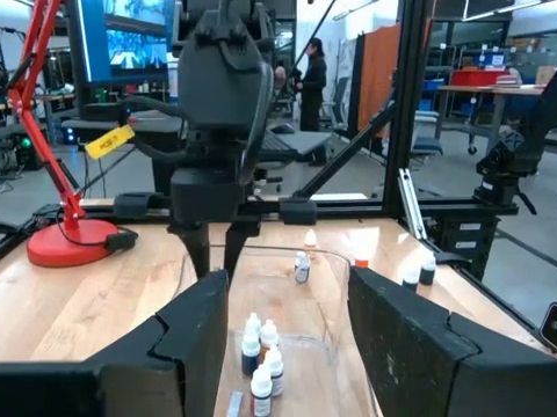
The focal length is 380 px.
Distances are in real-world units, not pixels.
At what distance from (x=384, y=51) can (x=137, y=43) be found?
2.894 metres

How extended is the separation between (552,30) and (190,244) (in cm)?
551.0

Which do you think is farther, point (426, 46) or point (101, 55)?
point (101, 55)

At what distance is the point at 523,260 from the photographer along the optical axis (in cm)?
241.2

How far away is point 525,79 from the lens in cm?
399.5

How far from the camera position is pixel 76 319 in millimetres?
437

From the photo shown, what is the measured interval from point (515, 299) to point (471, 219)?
4.948 ft

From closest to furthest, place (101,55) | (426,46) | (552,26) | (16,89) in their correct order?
(16,89)
(426,46)
(101,55)
(552,26)

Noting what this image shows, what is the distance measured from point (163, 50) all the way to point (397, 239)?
3.930 feet

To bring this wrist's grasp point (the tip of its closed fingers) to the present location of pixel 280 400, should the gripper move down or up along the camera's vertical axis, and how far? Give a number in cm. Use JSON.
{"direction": "down", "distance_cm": 15.7}

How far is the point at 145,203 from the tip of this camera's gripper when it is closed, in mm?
257

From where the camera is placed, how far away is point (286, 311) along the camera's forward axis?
1.555 ft

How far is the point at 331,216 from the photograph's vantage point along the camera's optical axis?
2.556 ft

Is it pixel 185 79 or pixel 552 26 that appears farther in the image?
pixel 552 26

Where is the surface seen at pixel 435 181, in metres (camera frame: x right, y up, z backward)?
(1.361, 0.237, -3.377)

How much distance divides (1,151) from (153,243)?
4.025 metres

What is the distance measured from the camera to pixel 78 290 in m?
0.496

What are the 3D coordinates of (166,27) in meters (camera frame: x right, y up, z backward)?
(-0.440, 0.712, -1.443)

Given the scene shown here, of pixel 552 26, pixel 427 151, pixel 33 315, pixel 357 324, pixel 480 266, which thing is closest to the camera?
pixel 357 324

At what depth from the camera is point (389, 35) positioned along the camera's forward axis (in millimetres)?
3477

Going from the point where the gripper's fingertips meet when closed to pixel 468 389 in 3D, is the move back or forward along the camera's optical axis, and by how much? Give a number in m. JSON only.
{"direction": "back", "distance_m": 0.053}

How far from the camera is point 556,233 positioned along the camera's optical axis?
281.1 centimetres

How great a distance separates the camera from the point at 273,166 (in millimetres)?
985

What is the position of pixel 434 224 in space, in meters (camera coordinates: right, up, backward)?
(0.315, -0.032, -0.786)

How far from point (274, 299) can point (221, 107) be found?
31.4cm

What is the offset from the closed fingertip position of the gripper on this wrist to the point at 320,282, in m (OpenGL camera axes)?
(0.058, -0.086, -0.435)

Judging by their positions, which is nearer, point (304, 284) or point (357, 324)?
point (357, 324)
